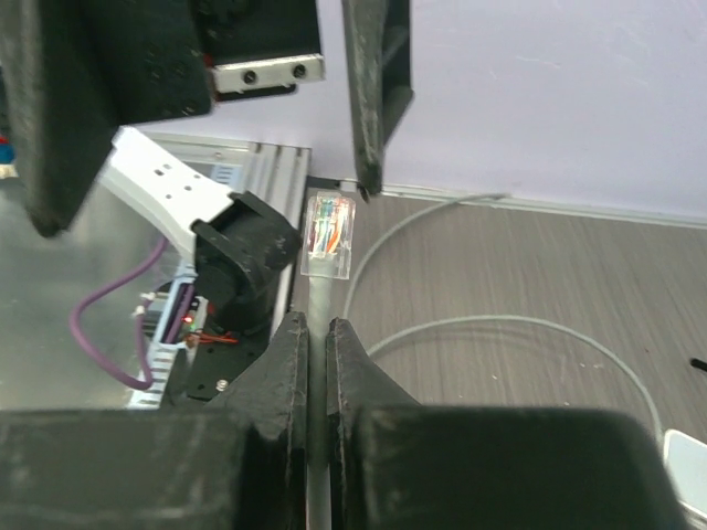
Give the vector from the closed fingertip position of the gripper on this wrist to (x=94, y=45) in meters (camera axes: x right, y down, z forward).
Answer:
(-0.082, -0.098, 0.017)

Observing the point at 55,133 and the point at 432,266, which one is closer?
the point at 55,133

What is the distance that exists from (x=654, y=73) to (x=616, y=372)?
14.96 inches

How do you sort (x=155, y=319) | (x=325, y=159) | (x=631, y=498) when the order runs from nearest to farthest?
(x=631, y=498) < (x=155, y=319) < (x=325, y=159)

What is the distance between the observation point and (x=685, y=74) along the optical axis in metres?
0.61

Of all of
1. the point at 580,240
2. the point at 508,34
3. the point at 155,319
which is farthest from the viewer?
the point at 580,240

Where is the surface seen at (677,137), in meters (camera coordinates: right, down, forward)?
(0.447, -0.176, 0.678)

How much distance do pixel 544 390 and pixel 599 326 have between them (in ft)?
0.40

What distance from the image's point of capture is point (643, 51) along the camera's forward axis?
0.59 m

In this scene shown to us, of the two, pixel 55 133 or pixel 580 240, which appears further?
pixel 580 240

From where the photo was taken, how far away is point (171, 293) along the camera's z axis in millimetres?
515

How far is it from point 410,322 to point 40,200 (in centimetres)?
43.6

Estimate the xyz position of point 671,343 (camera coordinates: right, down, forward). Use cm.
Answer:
(35.4, 8.8, 54.5)

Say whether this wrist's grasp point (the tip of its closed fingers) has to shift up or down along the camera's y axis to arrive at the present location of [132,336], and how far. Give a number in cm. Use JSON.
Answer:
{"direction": "down", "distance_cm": 5.2}

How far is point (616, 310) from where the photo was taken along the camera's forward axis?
1.871 feet

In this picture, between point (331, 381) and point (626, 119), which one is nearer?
point (331, 381)

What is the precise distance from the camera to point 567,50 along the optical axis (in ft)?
1.95

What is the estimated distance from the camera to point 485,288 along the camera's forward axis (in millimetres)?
571

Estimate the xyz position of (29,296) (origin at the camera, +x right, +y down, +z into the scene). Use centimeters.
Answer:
(-34.7, 3.4, 48.9)

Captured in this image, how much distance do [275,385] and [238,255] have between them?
0.996 ft

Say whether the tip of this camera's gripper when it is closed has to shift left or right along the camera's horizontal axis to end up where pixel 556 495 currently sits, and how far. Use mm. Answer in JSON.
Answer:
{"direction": "right", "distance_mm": 24}

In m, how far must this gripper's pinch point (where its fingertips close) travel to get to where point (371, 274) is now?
0.42

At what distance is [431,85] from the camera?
2.081 ft

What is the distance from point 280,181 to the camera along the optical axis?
65.8 centimetres

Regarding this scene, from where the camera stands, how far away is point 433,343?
1.677 ft

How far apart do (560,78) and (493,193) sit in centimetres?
19.2

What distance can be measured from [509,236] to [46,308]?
1.818 feet
